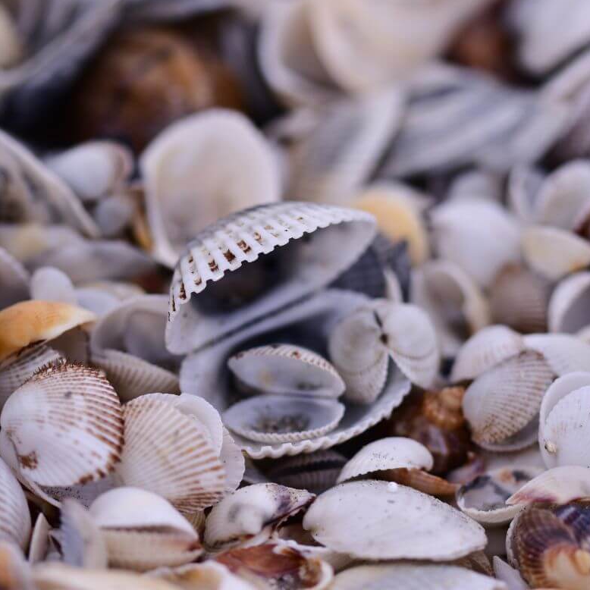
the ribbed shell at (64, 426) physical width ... 1.8 centimetres.
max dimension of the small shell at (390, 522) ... 2.6 centimetres.
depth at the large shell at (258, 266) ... 19.3 centimetres.
